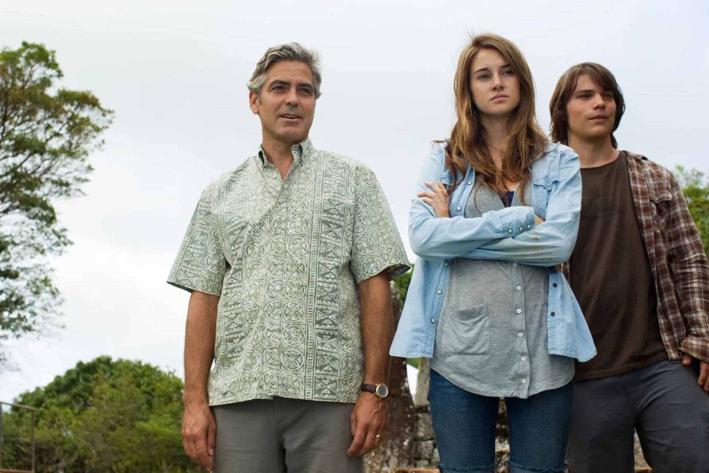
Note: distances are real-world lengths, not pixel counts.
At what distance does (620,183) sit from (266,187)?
149 centimetres

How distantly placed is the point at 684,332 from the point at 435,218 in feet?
3.97

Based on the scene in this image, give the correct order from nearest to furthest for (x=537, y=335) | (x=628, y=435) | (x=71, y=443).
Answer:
(x=537, y=335) → (x=628, y=435) → (x=71, y=443)

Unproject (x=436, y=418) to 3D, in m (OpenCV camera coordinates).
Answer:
(0.28, 0.62, 2.94)

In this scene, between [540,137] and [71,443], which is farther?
[71,443]

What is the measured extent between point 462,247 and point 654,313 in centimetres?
106

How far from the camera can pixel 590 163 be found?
3.76 meters

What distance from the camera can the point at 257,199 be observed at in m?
3.33

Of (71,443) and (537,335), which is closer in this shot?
(537,335)

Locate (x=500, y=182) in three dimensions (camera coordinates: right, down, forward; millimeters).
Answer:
(532, -199, 3139)

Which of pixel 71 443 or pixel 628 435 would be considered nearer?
pixel 628 435

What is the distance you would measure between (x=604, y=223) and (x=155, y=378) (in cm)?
2272

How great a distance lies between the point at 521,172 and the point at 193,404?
1482 millimetres

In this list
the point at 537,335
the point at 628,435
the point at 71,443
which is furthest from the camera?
the point at 71,443

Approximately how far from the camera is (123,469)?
2015 cm

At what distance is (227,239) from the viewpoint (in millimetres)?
3309

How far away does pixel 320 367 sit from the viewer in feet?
10.0

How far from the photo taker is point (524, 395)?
2.84 metres

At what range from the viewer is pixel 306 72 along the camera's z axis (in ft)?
11.1

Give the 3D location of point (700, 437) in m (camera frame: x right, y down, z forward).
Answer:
(1.31, 0.76, 3.26)

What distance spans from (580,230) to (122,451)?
62.1 feet

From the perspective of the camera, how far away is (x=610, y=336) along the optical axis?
3.44 m

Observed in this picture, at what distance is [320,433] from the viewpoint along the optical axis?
3048mm
